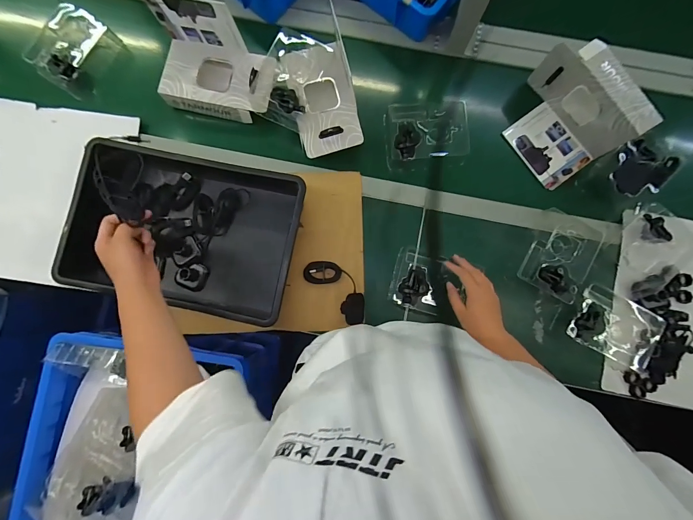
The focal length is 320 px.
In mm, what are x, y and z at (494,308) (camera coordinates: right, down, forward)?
(247, 81, 542)

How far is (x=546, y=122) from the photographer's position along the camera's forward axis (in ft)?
2.267

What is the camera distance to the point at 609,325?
2.021ft

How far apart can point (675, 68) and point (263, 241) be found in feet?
3.371

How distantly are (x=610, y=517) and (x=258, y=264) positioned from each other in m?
0.607

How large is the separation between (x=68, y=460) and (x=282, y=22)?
1021mm

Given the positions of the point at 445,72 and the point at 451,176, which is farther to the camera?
the point at 445,72

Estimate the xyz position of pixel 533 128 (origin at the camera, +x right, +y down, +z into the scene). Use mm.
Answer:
(399, -281, 692)

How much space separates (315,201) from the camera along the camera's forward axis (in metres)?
0.683

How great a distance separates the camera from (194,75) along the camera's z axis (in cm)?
66.1

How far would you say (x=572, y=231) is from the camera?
2.084ft

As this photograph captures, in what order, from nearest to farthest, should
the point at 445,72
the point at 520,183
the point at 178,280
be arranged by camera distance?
the point at 178,280, the point at 520,183, the point at 445,72

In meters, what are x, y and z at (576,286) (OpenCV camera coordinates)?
(0.441, 0.050, 0.622)

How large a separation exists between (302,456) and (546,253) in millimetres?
625

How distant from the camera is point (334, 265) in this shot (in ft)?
2.163

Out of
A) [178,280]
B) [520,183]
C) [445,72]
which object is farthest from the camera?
[445,72]

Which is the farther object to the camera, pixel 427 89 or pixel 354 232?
pixel 427 89

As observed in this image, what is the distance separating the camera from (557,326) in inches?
24.99

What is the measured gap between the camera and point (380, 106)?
690mm

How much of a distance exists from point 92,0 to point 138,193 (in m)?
0.768

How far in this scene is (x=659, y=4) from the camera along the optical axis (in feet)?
2.926

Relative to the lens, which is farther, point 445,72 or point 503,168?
point 445,72

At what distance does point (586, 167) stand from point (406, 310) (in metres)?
0.487
